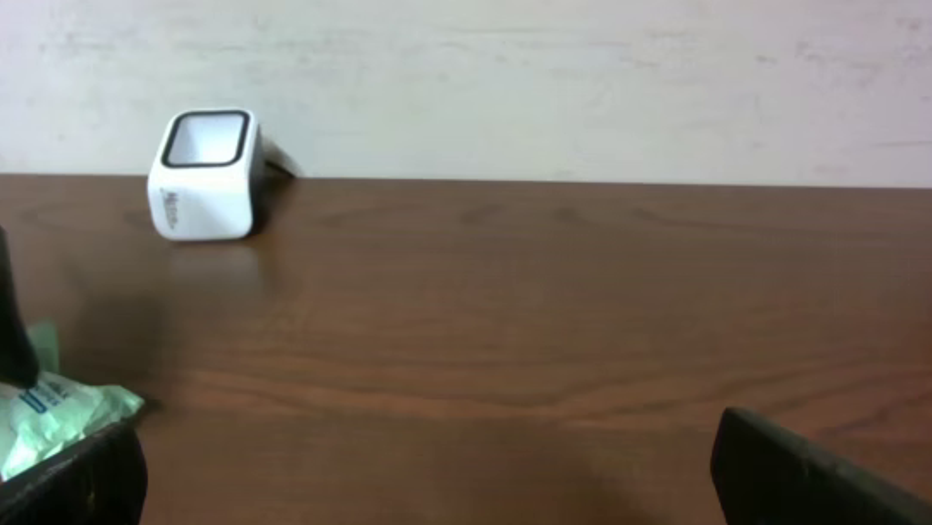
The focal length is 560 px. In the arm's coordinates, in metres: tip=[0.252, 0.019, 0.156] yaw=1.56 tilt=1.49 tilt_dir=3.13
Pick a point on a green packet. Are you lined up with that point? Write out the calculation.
Green packet: at (16, 424)
Going straight down, the gripper lands: below the picture
Offset right in the picture ≈ -0.214 m
Offset up in the picture ≈ 0.144 m
Picture right, in the arm's axes = (cos(yaw), sin(yaw)) = (cos(1.56), sin(1.56)) = (0.011, 1.000)
Picture up, in the arm's axes = (-sin(yaw), cos(yaw)) = (-1.000, 0.011)
Move = offset right × picture right + offset up × picture up = -0.214 × (0.011, 1.000) + 0.144 × (-1.000, 0.011) = (-0.146, -0.212) m
Goal = tip + move = (0.252, 0.019) + (-0.146, -0.212) = (0.106, -0.193) m
Distance to move = √((-0.146)² + (-0.212)²) = 0.257 m
Lined up (within 0.02 m)? 0.257 ≥ 0.02, so no
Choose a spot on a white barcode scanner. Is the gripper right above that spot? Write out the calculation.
White barcode scanner: at (207, 179)
Going straight down, the gripper lands: below the picture
Offset right in the picture ≈ -0.182 m
Offset up in the picture ≈ 0.377 m
Picture right, in the arm's axes = (cos(yaw), sin(yaw)) = (cos(1.56), sin(1.56)) = (0.011, 1.000)
Picture up, in the arm's axes = (-sin(yaw), cos(yaw)) = (-1.000, 0.011)
Move = offset right × picture right + offset up × picture up = -0.182 × (0.011, 1.000) + 0.377 × (-1.000, 0.011) = (-0.379, -0.178) m
Goal = tip + move = (0.252, 0.019) + (-0.379, -0.178) = (-0.127, -0.159) m
Distance to move = √((-0.379)² + (-0.178)²) = 0.419 m
Lined up (within 0.02 m)? 0.419 ≥ 0.02, so no
